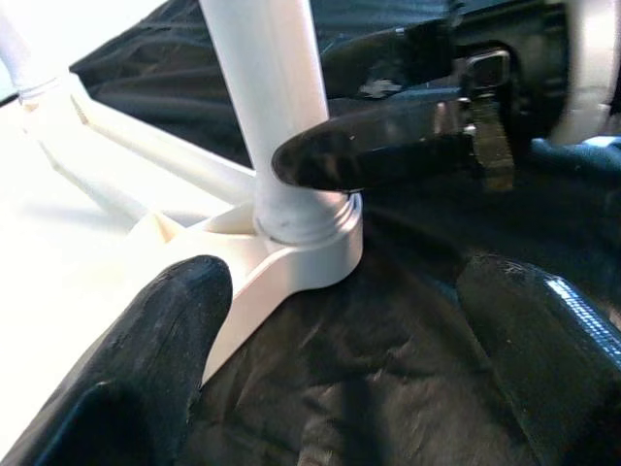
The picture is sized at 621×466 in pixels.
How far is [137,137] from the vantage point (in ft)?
0.860

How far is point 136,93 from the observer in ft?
1.161

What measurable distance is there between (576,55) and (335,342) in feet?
0.422

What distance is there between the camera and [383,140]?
0.125m

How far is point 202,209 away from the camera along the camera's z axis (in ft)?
0.707

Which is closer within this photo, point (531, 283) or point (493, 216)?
point (531, 283)

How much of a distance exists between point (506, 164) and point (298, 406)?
0.111m

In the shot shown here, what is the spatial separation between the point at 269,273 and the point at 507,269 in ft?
0.334

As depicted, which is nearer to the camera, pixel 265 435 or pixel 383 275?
pixel 265 435

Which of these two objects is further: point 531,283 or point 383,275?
point 383,275

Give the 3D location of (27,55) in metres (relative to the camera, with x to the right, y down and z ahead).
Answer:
(-0.212, -0.133, 0.294)

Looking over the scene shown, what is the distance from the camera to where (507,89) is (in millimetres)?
125

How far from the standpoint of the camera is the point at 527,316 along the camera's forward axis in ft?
0.241

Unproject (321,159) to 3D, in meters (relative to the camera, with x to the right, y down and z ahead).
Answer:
(0.003, -0.025, 0.134)

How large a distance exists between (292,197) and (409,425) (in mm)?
94

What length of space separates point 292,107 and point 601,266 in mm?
138

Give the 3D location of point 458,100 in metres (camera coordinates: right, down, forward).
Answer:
(0.047, -0.042, 0.125)

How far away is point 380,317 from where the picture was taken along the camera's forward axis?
0.546 feet

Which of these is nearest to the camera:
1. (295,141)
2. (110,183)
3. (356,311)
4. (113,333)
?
(113,333)

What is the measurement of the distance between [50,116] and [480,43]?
0.306 meters

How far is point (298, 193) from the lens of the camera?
0.158 meters

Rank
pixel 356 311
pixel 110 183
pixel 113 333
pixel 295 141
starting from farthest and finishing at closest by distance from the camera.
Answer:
pixel 110 183 > pixel 356 311 > pixel 295 141 > pixel 113 333

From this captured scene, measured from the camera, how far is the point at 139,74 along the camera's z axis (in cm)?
38.7
